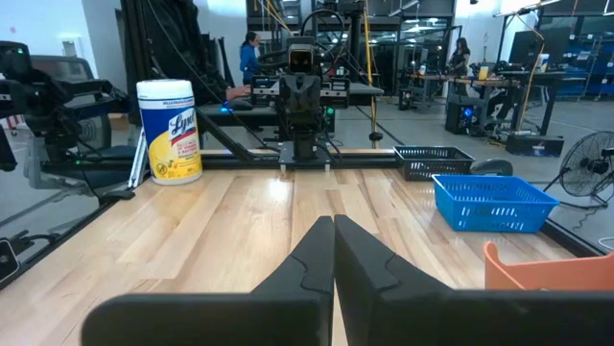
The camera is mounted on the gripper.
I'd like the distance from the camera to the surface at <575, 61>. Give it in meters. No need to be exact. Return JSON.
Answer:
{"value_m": 5.10}
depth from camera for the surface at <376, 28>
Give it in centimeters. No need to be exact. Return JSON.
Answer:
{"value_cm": 520}
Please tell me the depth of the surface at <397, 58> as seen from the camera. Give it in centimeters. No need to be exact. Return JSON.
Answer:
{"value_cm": 539}
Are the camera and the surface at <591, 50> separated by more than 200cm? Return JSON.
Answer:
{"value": true}
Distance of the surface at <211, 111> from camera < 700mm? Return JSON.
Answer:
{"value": false}
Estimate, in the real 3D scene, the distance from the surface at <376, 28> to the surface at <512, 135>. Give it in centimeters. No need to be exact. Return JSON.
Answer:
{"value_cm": 276}
